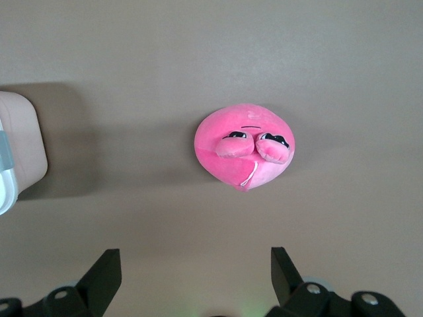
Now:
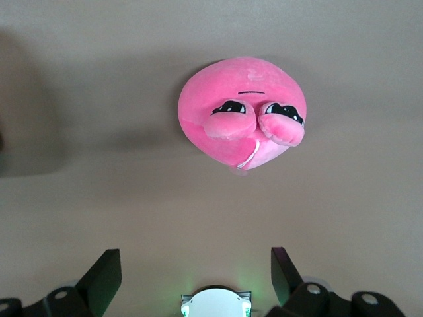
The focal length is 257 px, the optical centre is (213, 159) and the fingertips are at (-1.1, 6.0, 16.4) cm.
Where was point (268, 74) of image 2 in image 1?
[263, 115]
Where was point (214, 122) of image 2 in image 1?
[223, 144]
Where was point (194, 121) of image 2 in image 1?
[207, 148]
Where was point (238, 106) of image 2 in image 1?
[241, 134]
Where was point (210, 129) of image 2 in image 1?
[220, 149]
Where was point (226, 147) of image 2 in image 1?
[232, 167]
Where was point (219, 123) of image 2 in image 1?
[227, 144]
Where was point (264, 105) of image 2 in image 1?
[260, 135]
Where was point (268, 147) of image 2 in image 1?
[264, 168]
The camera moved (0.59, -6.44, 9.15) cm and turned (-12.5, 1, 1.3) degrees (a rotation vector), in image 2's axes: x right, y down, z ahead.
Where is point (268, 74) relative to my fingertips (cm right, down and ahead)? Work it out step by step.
In image 1: (263, 115)
Lens distortion: small
Without the rotation = (263, 115) rotated by (12.5, -1, -1.3) degrees = (260, 53)
Disparity in y = 53 − 74 = -21 px
Pixels from centre = 53 − 159 = -106 px
Depth = (focal length × move down − pixels from centre × move ahead) ÷ disparity = (257 × (-6.44) − (-106) × 9.15) ÷ (-21) = (-1655.08 − (-969.9)) ÷ (-21) = -685.18 ÷ (-21) = 32.6 cm
Right of the camera ≈ 7.1 cm
Down from the camera ≈ -10.9 cm
From the fingertips = (right, down, depth) − fingertips = (7.1, -10.9, 32.6) − (-1.1, 6.0, 16.4) = (8.2, -16.9, 16.2) cm
Is that point where the fingertips would close? no
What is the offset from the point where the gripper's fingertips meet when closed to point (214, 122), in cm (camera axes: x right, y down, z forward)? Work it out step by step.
In image 1: (223, 144)
Lens distortion: small
Without the rotation = (223, 144) rotated by (12.5, -1, -1.3) degrees = (218, 86)
Disparity in y = 86 − 122 = -36 px
Pixels from centre = 86 − 159 = -73 px
Depth = (focal length × move down − pixels from centre × move ahead) ÷ disparity = (257 × (-6.44) − (-73) × 9.15) ÷ (-36) = (-1655.08 − (-667.95)) ÷ (-36) = -987.13 ÷ (-36) = 27.4 cm
Right of the camera = (x − centre x) × depth ÷ focal length = (214 − 213) × 27.4 ÷ 257 = 0.1 cm
Down from the camera = (y − centre y) × depth ÷ focal length = (122 − 159) × 27.4 ÷ 257 = -3.9 cm
From the fingertips = (right, down, depth) − fingertips = (0.1, -3.9, 27.4) − (-1.1, 6.0, 16.4) = (1.2, -9.9, 11.0) cm
Is that point where the fingertips would close? no
